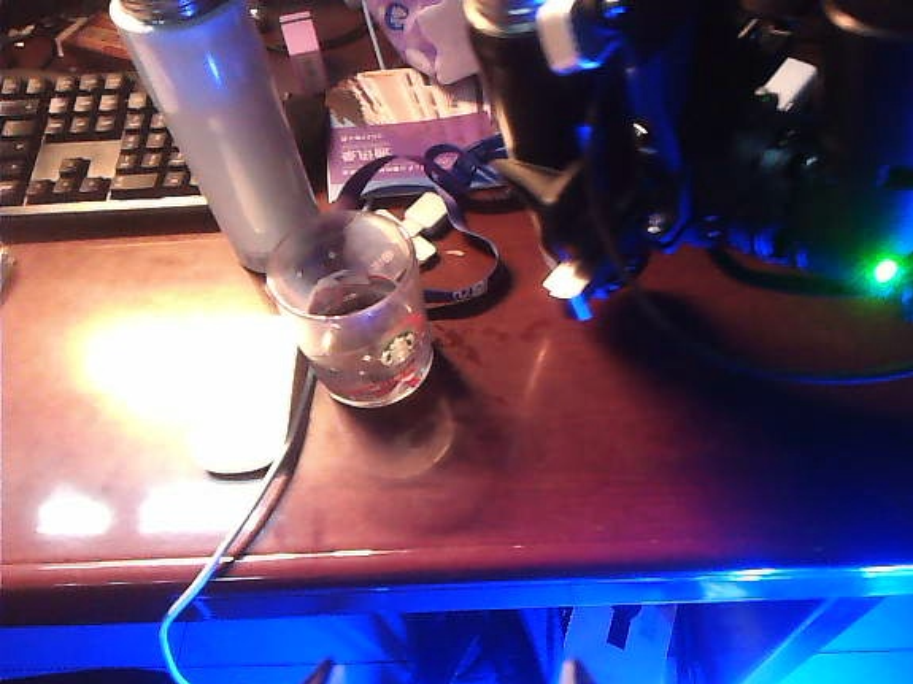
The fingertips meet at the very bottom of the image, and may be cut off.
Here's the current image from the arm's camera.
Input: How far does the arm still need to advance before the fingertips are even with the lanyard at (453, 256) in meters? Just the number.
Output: 0.424
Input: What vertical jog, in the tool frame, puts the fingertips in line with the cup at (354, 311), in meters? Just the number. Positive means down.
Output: 0.078
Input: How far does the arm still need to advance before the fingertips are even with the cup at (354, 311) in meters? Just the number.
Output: 0.300
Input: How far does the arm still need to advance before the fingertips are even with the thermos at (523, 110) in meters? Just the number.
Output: 0.260
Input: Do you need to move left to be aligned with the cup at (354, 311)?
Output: Yep.
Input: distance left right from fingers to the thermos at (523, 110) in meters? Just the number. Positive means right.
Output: 0.007
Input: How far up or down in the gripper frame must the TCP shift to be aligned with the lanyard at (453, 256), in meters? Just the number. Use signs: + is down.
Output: 0.089
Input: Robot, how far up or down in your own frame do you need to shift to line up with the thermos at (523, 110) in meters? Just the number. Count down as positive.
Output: -0.032
